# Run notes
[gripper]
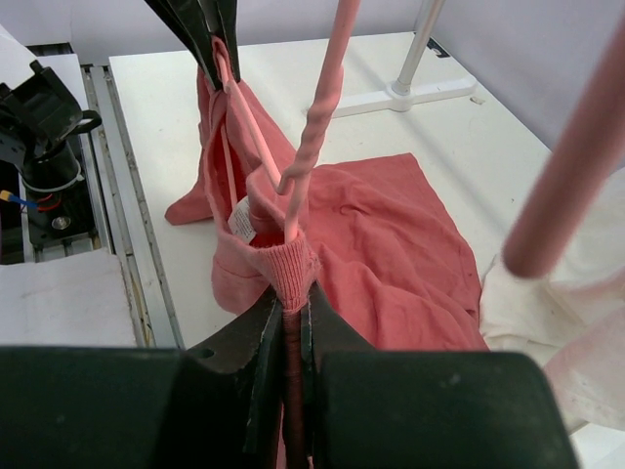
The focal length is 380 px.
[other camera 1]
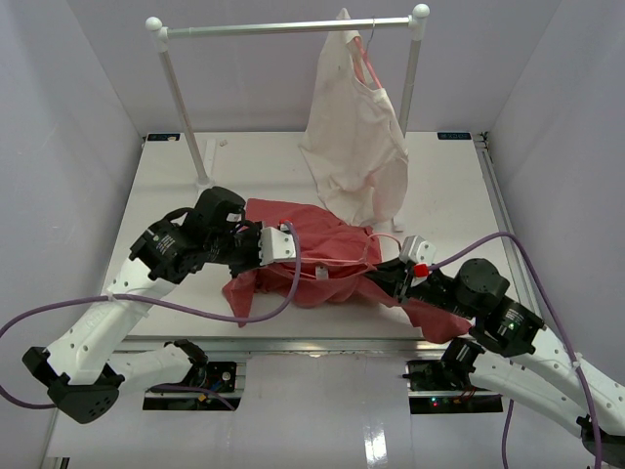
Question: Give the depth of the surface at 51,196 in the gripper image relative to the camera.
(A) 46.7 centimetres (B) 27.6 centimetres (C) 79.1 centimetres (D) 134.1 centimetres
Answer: A

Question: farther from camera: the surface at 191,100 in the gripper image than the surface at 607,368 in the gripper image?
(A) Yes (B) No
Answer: A

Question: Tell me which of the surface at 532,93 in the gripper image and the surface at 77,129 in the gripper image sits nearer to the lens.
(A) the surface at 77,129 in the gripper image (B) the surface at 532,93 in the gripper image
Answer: A

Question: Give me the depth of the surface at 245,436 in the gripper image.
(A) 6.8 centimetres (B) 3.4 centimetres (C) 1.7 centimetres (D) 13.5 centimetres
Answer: A

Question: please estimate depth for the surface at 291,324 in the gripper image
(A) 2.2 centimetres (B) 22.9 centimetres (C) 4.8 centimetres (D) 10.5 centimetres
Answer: D

